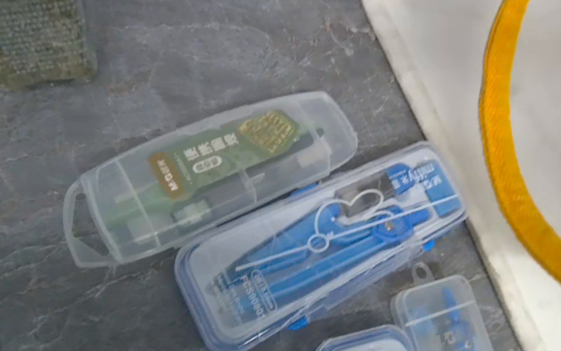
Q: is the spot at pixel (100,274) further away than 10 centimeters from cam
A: Yes
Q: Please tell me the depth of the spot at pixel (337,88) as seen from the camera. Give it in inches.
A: Looks like 10 inches.
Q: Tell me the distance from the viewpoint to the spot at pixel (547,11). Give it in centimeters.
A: I'd estimate 21 centimeters.
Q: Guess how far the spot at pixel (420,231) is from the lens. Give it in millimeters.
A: Maybe 218 millimeters.
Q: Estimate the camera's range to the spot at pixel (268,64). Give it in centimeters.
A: 26 centimeters or so.
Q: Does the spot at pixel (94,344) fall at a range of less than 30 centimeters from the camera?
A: Yes
